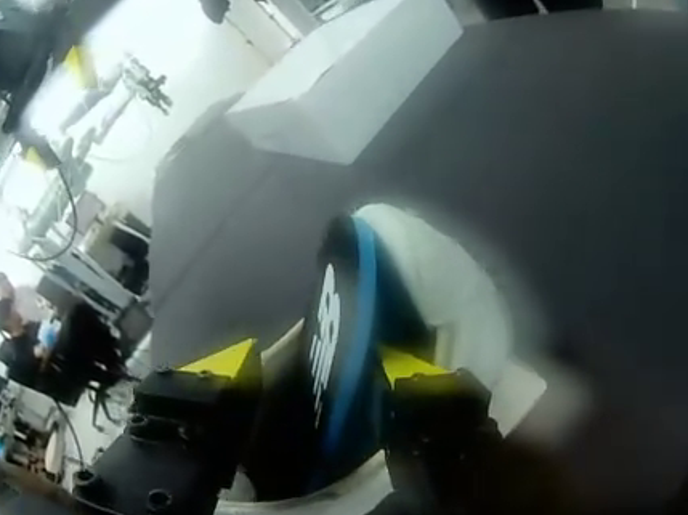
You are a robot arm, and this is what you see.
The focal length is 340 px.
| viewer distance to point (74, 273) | 1.61m. |
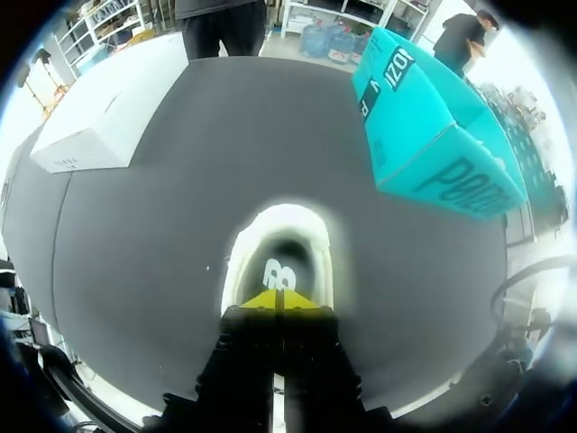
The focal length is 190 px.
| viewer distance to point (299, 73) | 0.30m. |
